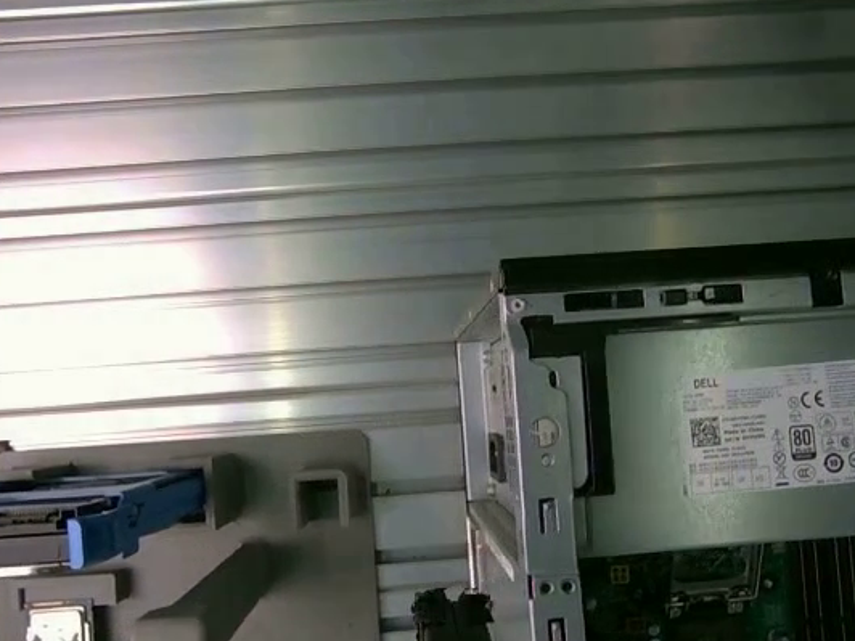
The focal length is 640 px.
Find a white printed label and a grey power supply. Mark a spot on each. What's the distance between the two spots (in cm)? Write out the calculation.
White printed label: pixel (799, 428), depth ≈ 21.9 cm
Grey power supply: pixel (648, 492), depth ≈ 21.7 cm
Gap across the image ≈ 5.8 cm
Depth gap = 21.9 - 21.7 = 0.2 cm
Distance = sqrt(gap across the image^2 + depth gap^2) = sqrt(5.8^2 + 0.2^2) = 5.8 cm
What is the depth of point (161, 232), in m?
0.38
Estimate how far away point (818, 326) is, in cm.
22.0
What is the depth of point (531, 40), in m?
0.38
